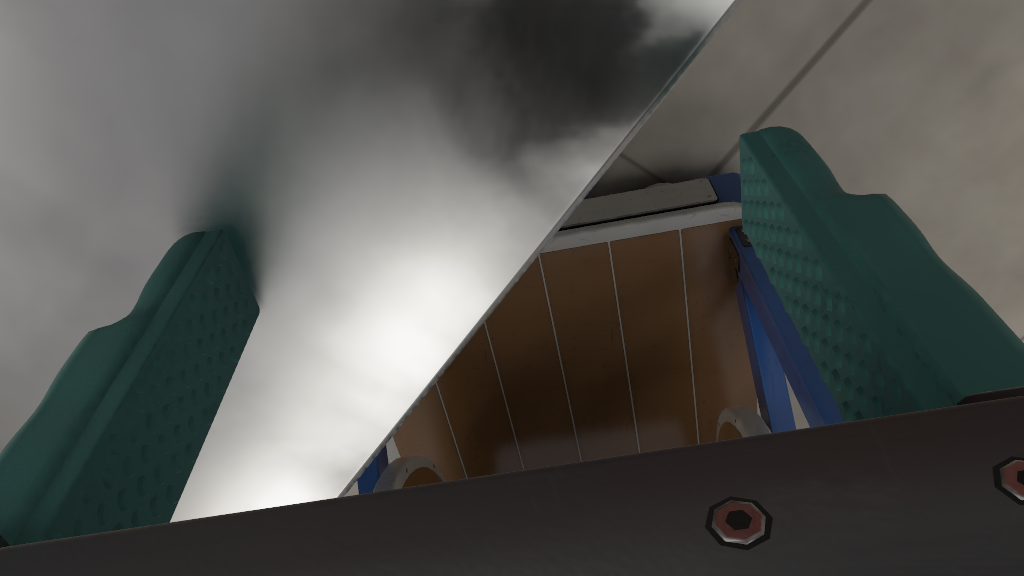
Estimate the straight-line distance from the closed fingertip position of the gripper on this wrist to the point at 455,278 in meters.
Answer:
0.013

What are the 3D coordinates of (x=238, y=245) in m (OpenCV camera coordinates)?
(-0.053, -0.008, 0.153)

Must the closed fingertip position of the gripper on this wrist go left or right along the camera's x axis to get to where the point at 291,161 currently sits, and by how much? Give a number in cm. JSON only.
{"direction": "left", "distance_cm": 3.5}

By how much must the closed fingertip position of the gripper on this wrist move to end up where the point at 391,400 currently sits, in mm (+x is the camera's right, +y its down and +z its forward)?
(-22, 37, 24)

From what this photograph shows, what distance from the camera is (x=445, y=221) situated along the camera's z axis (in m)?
0.151

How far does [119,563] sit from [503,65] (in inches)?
3.80

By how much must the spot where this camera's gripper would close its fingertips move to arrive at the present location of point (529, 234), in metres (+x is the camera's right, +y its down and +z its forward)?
(0.009, 0.001, 0.001)

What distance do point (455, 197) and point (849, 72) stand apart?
3.271 ft

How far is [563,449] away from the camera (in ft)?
3.795

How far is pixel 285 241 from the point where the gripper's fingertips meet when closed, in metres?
0.039

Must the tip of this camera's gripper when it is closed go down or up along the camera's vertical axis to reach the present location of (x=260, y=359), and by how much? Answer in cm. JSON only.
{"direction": "down", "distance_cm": 2.7}

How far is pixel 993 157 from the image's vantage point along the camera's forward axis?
1074mm

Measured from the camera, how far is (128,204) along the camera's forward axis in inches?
5.84

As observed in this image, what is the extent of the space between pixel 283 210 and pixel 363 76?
3.1 centimetres

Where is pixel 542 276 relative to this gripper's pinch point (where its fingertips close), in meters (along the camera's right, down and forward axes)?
(0.043, -0.003, 0.839)

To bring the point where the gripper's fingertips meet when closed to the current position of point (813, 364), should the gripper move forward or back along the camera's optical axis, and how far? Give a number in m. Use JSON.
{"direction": "forward", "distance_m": 0.580}

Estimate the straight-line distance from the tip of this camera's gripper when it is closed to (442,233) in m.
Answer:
0.008

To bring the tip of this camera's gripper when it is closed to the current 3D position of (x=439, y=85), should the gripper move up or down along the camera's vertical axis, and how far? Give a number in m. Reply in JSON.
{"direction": "up", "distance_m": 0.023}

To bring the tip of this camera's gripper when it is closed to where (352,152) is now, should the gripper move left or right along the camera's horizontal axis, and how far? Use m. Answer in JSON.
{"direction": "left", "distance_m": 0.024}

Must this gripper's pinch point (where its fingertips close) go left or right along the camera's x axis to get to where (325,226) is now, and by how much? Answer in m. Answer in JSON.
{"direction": "left", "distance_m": 0.030}
